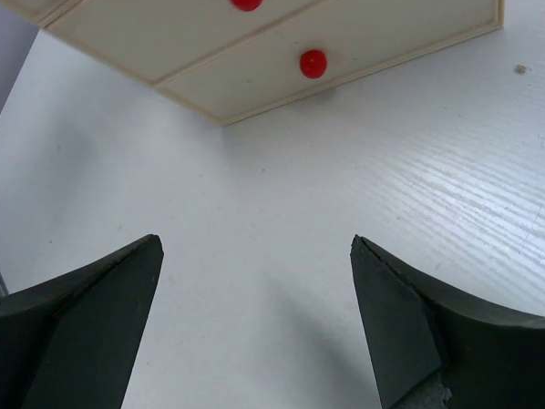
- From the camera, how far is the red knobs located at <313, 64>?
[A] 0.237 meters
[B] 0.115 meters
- A
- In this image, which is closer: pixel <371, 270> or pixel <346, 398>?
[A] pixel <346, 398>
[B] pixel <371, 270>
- B
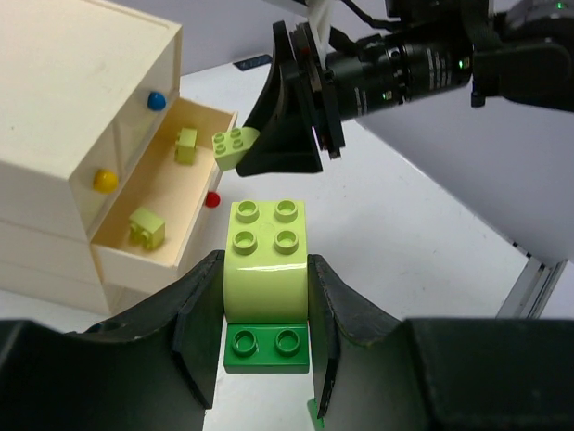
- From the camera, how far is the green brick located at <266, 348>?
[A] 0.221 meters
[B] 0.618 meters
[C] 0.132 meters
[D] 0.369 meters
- C
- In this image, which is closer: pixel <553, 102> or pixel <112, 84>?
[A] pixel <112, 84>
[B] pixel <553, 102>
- B
